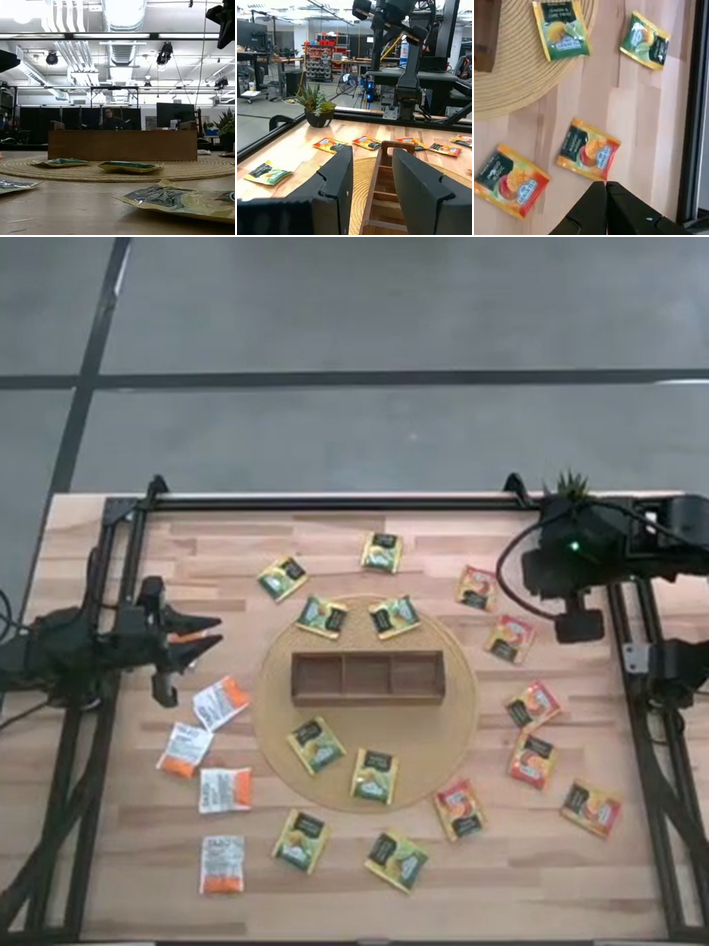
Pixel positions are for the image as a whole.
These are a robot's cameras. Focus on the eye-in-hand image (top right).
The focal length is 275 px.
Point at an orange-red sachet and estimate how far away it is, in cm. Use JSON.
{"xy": [586, 152], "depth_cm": 36.8}
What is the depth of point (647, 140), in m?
0.41
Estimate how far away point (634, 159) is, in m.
0.40
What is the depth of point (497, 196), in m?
0.33
